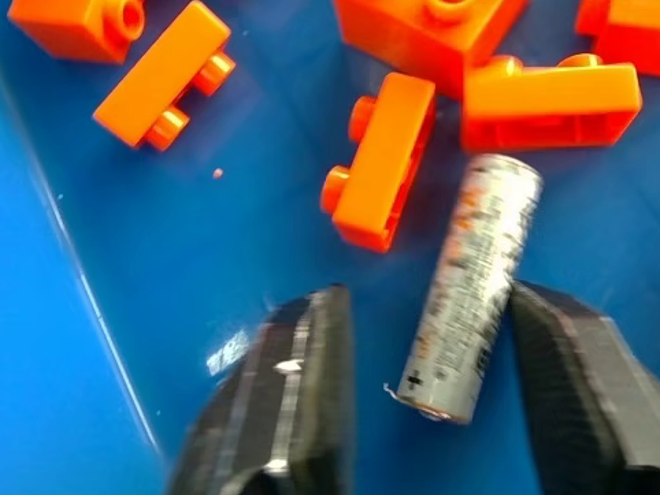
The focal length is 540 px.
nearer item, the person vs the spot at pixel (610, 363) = not found
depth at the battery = 0.09 meters
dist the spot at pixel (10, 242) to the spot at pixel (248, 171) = 0.05 meters
